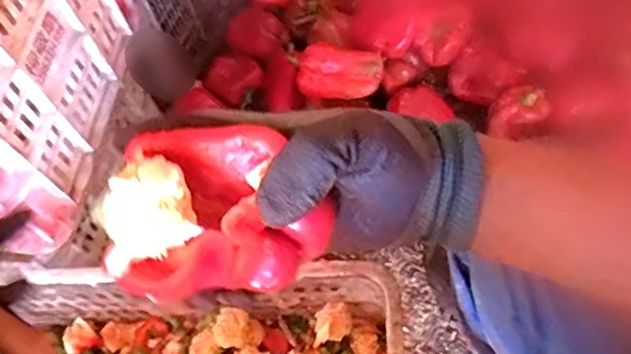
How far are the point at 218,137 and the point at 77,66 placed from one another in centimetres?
41.3

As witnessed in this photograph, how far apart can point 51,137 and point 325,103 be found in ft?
1.46

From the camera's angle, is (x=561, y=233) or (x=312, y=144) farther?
(x=561, y=233)

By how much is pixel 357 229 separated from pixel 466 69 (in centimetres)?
68.0

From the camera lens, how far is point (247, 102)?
1.02 m

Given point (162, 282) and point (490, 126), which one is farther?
point (490, 126)

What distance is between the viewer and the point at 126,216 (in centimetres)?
29.5

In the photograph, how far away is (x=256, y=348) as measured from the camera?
0.72 metres

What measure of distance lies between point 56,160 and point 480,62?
2.096 ft

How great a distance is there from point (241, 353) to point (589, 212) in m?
0.48

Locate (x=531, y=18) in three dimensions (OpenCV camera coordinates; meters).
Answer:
(0.399, -0.292, 1.137)

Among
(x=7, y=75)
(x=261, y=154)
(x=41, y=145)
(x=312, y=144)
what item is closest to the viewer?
(x=312, y=144)

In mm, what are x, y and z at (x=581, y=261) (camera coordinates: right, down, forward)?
(151, 48, 349)

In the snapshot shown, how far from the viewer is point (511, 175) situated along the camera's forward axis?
0.34 metres

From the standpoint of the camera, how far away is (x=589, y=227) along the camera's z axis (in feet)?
1.12

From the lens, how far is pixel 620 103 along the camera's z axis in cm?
119.5

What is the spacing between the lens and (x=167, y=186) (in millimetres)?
294

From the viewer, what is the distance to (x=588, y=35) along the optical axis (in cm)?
112.0

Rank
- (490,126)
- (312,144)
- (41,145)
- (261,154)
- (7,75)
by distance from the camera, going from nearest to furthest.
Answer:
1. (312,144)
2. (261,154)
3. (7,75)
4. (41,145)
5. (490,126)

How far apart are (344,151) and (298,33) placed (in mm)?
783

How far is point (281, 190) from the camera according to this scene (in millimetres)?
296

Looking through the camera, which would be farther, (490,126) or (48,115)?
(490,126)

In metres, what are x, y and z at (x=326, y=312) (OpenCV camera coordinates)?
(0.012, 0.152, 0.690)
